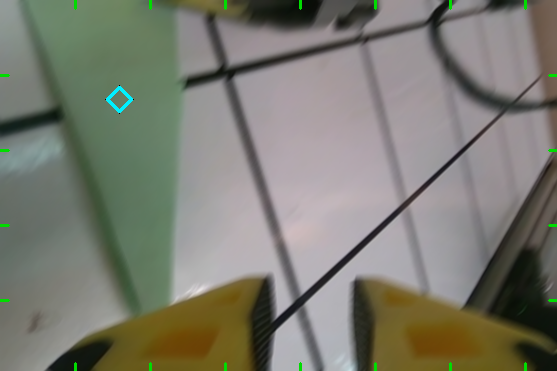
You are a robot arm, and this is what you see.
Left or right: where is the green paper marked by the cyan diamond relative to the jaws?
Left, I think.
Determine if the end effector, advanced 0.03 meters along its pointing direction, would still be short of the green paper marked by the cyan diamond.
Yes
